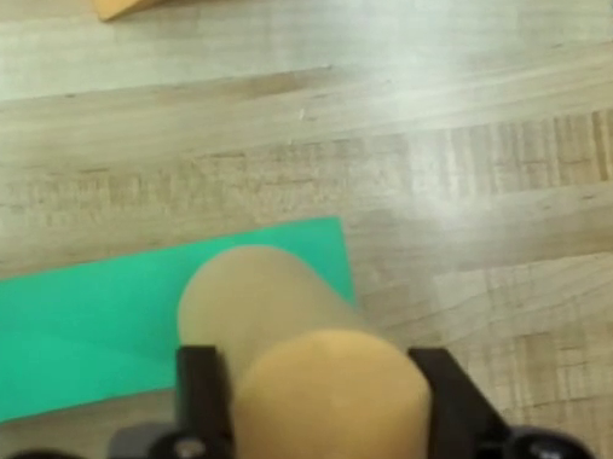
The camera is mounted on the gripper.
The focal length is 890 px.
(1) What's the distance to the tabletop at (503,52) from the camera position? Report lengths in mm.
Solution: It's 348 millimeters away.
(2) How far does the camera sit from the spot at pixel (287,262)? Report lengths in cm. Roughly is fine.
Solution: Estimated at 22 centimeters.
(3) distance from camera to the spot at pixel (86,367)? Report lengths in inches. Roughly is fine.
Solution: Roughly 9 inches.
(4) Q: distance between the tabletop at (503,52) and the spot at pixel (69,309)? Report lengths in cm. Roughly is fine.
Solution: roughly 20 centimeters
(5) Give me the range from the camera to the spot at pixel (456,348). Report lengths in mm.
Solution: Roughly 336 millimeters from the viewpoint.
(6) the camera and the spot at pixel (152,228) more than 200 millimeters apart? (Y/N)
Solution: Y
